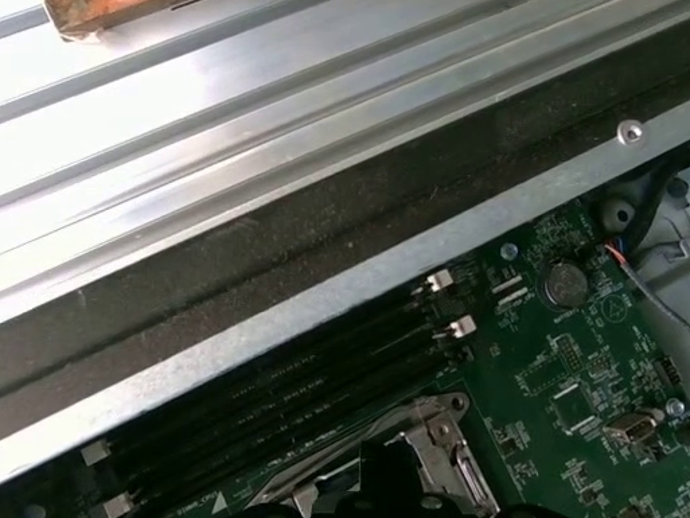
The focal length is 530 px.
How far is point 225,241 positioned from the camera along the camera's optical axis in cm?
7.3

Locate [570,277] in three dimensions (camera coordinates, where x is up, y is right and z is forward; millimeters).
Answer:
(-8, 99, 231)

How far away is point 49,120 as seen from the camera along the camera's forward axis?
0.245m

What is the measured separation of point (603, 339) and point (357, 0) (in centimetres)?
20.4

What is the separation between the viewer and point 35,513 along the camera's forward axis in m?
0.194

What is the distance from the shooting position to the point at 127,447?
0.203 metres

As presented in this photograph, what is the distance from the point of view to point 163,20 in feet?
0.845

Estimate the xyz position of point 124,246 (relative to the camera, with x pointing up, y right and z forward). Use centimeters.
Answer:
(0.5, -9.9, 24.0)

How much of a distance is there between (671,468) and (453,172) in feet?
0.731

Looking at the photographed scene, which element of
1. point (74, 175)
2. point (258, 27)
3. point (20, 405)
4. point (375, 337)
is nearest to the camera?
point (20, 405)

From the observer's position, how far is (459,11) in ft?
0.905

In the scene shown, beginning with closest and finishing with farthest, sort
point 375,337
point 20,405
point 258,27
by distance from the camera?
point 20,405 → point 375,337 → point 258,27

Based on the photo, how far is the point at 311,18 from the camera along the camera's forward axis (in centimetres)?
26.7

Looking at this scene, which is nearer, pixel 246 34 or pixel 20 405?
pixel 20 405

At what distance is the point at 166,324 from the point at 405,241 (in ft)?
0.116

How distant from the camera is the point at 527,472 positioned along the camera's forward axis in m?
0.221

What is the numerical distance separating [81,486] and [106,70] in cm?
18.2

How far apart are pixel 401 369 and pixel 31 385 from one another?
6.55 inches

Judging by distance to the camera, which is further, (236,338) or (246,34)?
(246,34)

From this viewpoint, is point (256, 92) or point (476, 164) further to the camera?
point (256, 92)

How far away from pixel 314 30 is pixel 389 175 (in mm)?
217

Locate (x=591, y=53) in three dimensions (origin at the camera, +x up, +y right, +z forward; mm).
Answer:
(110, 131, 278)

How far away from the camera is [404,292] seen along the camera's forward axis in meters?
0.225
